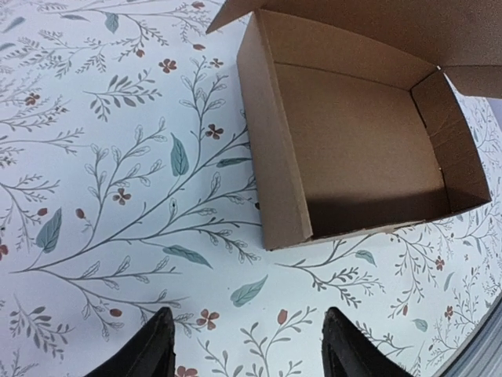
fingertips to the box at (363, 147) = 21.5 cm
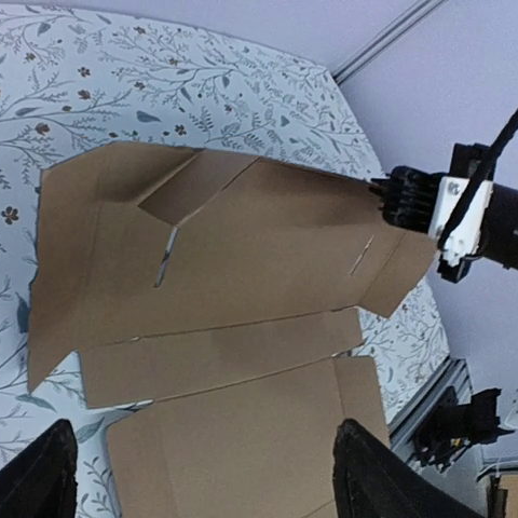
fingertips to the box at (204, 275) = 21.7 cm
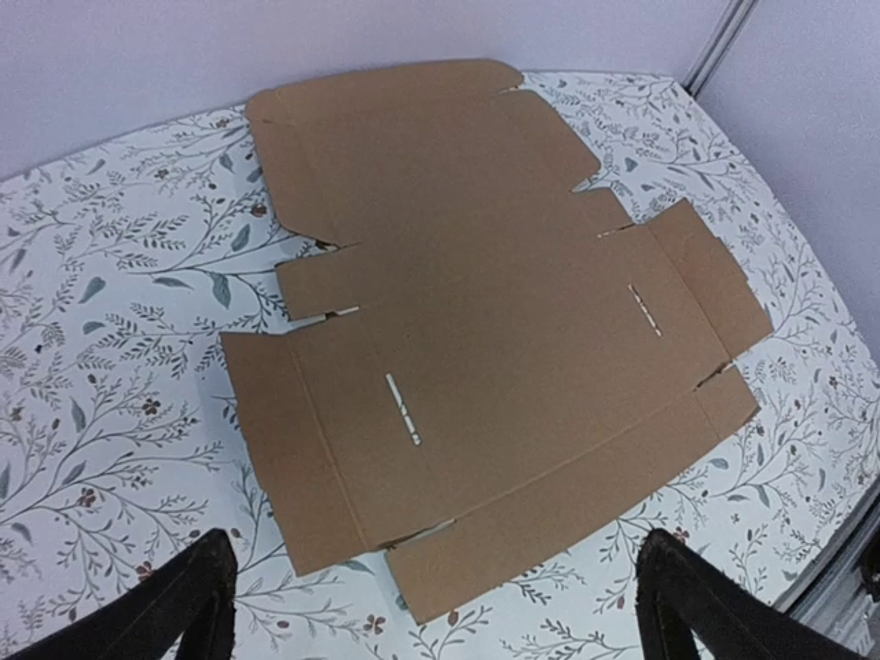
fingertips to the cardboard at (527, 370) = 29.5 cm
